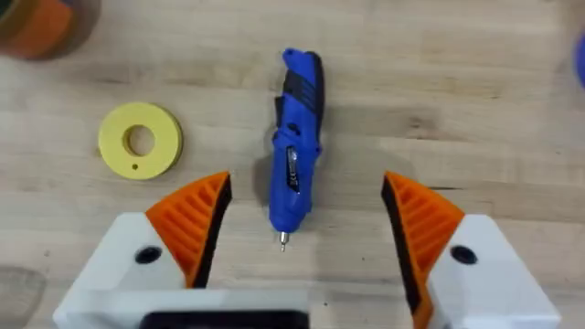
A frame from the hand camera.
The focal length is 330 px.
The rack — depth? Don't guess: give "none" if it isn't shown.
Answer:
none
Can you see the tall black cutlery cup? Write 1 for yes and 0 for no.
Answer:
0
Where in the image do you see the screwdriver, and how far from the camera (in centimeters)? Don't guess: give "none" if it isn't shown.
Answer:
(297,145), 36.2 centimetres
